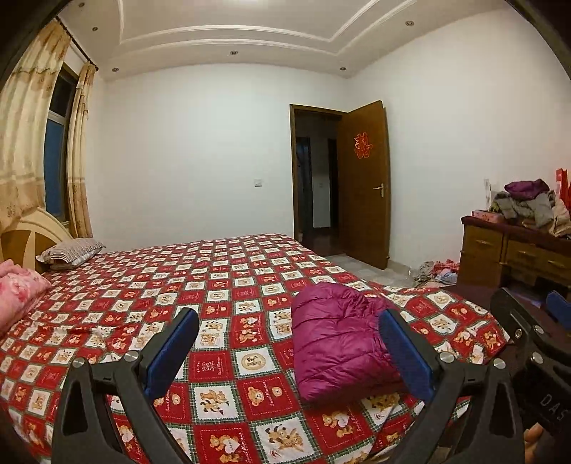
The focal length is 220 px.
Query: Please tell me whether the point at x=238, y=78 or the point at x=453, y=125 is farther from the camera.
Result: The point at x=238, y=78 is the farther one.
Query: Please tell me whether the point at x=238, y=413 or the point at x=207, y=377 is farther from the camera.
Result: The point at x=207, y=377 is the farther one.
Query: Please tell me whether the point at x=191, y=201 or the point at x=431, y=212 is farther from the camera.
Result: The point at x=191, y=201 is the farther one.
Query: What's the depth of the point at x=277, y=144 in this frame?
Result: It's about 7.9 ft away.
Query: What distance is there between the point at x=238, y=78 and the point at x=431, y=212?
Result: Best guess: 8.5 ft.
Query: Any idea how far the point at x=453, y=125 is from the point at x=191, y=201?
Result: ~8.7 ft
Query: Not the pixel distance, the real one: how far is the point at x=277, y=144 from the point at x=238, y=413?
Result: Just about 8.5 ft.
